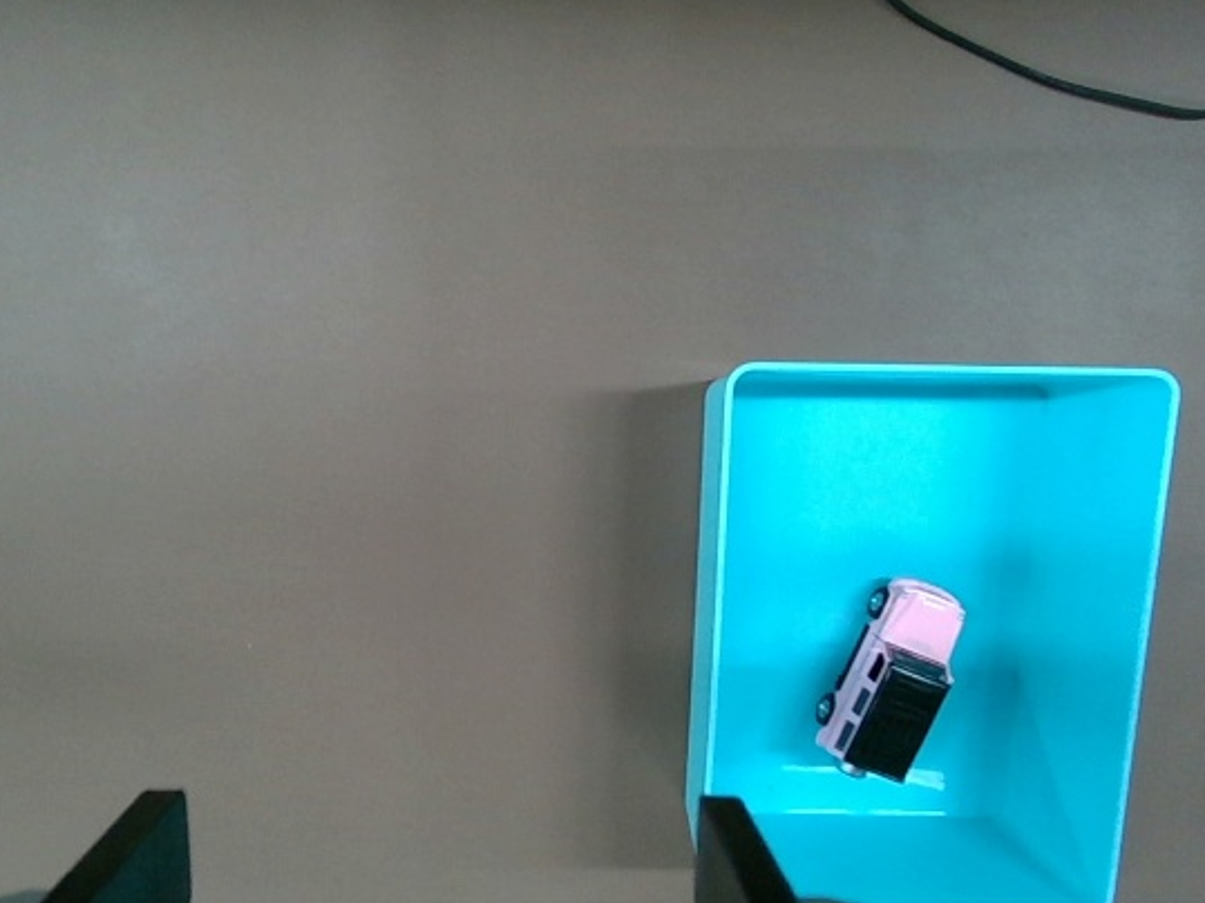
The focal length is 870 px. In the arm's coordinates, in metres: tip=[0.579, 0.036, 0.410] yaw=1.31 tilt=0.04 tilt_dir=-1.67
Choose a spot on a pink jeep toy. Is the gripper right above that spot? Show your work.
Pink jeep toy: at (877, 718)
Going straight down, the gripper lands at: (508, 518)
Error right in the picture ~ 0.216 m
Error up in the picture ~ -0.111 m
Picture right, in the arm's axes = (cos(yaw), sin(yaw)) = (cos(1.31), sin(1.31)) = (0.258, 0.966)
Picture up, in the arm's axes = (-sin(yaw), cos(yaw)) = (-0.966, 0.258)
Move = error right * picture right + error up * picture up = 0.216 * (0.258, 0.966) + (-0.111) * (-0.966, 0.258) = (0.163, 0.180) m
New position = tip + move = (0.579, 0.036) + (0.163, 0.180) = (0.742, 0.216) m
Distance to move = sqrt(0.163**2 + 0.180**2) = 0.243 m
Lined up (within 0.02 m)? 0.243 >= 0.02, so no
